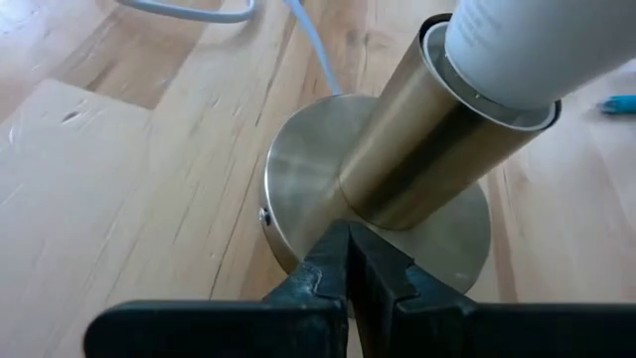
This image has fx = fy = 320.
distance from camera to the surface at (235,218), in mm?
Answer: ~125 millimeters
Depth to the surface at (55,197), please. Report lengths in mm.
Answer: ~111 millimeters
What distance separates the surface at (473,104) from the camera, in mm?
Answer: ~75 millimeters
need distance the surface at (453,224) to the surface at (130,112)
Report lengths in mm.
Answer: ~144 millimeters
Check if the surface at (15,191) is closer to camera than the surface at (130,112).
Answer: yes
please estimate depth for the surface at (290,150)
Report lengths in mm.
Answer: ~129 millimeters
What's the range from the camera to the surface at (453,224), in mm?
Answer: ~134 millimeters
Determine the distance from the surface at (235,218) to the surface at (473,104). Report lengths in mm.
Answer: ~91 millimeters
